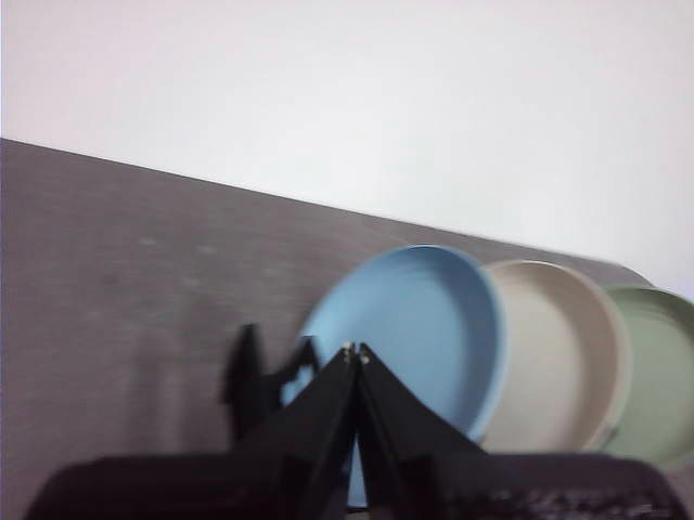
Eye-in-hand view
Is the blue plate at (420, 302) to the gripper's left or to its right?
right
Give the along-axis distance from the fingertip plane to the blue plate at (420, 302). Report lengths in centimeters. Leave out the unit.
25.7
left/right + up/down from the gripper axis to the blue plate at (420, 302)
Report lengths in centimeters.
right: 5.4; down: 10.5
